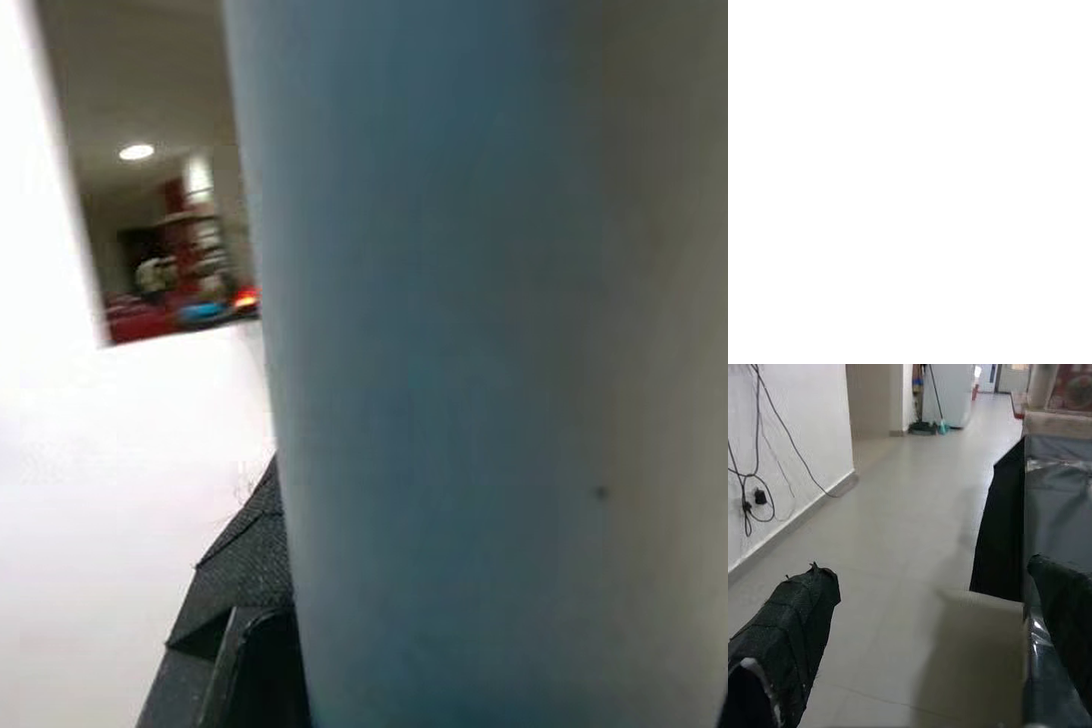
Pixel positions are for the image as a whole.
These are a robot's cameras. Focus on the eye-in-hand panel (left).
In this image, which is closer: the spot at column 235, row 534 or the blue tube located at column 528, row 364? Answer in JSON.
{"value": "blue tube located at column 528, row 364"}
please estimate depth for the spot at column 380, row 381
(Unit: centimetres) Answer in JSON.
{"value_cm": 5.9}
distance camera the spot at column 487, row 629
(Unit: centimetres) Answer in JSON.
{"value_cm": 6.0}
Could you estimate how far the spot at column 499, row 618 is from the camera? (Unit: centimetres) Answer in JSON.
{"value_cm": 6.0}
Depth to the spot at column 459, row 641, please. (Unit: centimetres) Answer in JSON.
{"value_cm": 6.1}
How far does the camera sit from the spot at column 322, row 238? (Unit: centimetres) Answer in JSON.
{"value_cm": 6.1}
